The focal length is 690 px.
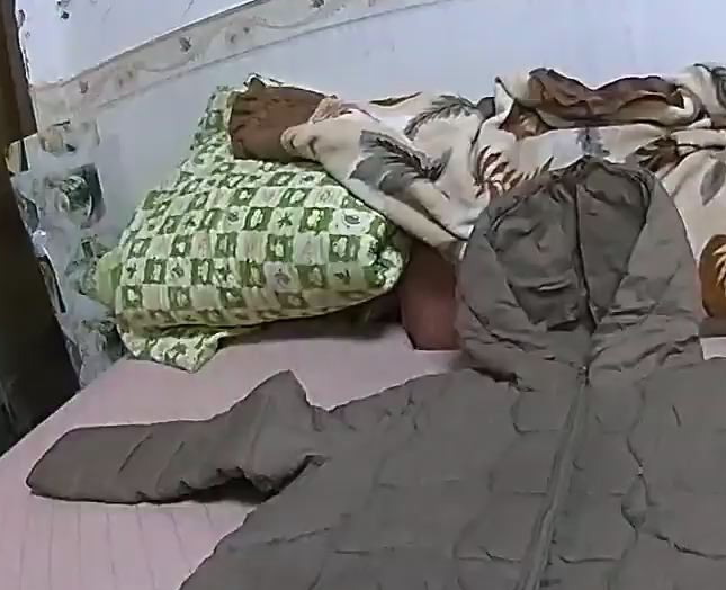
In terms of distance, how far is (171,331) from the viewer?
1.090 metres

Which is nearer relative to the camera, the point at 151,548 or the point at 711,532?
the point at 711,532

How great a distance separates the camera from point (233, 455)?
60.9cm

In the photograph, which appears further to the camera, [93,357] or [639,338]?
[93,357]

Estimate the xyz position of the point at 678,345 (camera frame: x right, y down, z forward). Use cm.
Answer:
(31.9, 4.6, 65.0)

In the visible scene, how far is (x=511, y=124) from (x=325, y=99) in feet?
1.056

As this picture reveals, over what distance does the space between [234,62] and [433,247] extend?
25.83 inches

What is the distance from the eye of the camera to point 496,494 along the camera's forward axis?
1.681 ft

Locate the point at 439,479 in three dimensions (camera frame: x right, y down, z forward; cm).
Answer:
(6.1, 15.1, 55.2)

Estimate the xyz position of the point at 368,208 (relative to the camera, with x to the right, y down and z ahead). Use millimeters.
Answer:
(5, -113, 910)

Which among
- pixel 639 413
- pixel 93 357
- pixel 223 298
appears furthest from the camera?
pixel 93 357

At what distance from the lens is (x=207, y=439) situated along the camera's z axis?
0.703m

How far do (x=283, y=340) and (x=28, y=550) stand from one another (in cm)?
51.2

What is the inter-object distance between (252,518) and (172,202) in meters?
0.675

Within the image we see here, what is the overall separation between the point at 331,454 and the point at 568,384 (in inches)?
9.70

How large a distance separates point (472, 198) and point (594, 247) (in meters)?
0.187

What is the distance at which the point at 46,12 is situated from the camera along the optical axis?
1.387m

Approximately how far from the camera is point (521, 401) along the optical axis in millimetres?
656

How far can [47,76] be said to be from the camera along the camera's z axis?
1.415 metres

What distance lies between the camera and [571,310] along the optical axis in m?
0.790

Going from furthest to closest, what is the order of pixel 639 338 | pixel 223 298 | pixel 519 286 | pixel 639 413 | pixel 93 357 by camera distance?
pixel 93 357 → pixel 223 298 → pixel 519 286 → pixel 639 338 → pixel 639 413

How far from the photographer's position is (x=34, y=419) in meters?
1.340

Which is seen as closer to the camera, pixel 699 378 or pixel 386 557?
pixel 386 557
